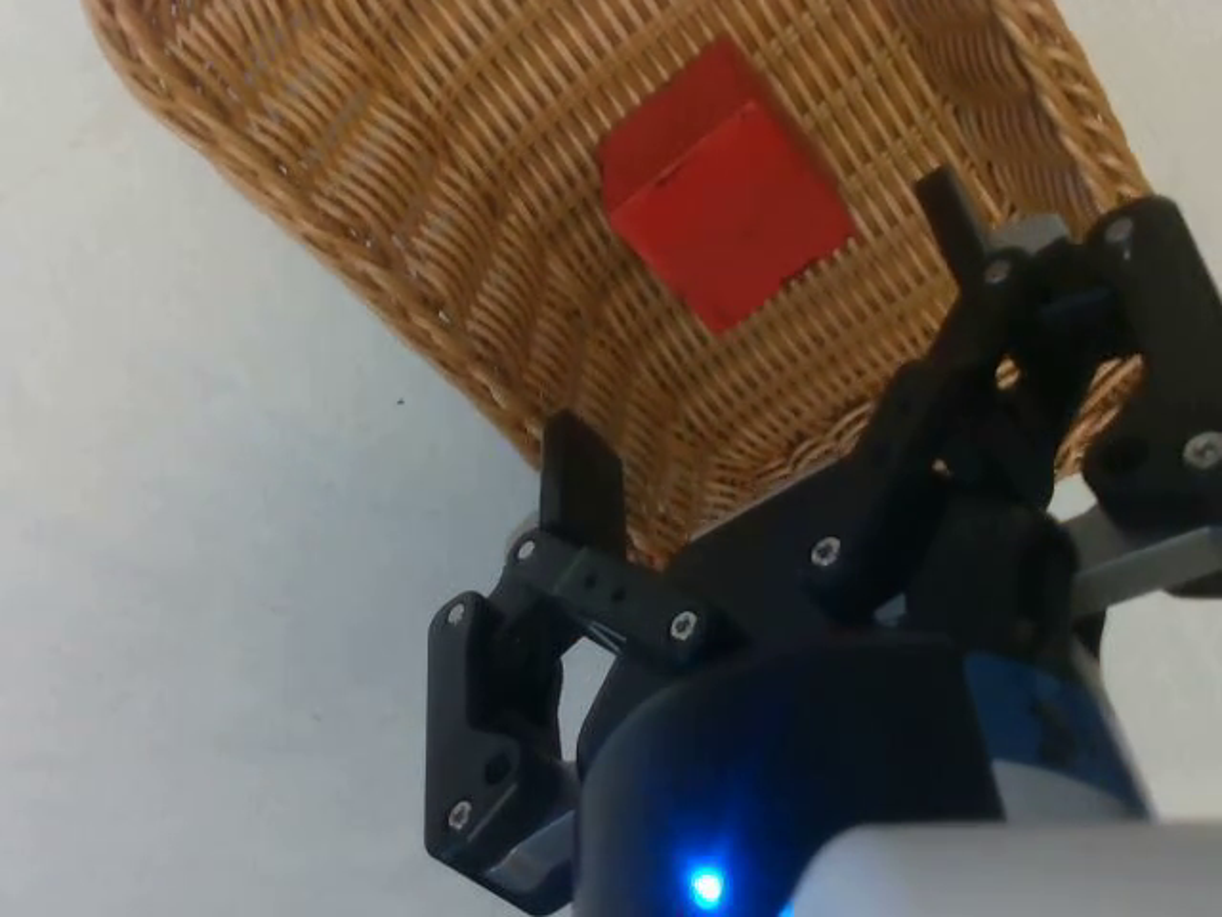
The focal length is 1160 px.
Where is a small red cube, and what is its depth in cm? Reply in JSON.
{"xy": [718, 191], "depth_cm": 30.4}
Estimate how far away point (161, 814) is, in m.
0.566
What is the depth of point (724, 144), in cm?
29.6
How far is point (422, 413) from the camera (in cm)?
42.5
